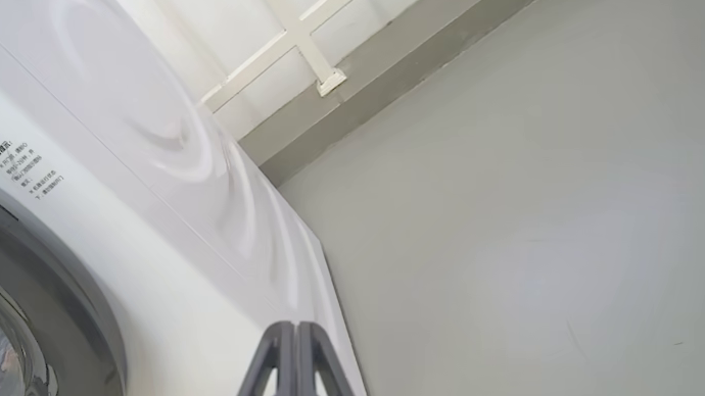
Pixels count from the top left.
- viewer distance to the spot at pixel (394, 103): 1260 mm
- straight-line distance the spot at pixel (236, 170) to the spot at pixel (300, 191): 457 mm
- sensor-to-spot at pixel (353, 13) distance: 1421 mm
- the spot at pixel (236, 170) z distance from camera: 744 mm
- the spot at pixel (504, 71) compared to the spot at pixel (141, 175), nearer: the spot at pixel (141, 175)
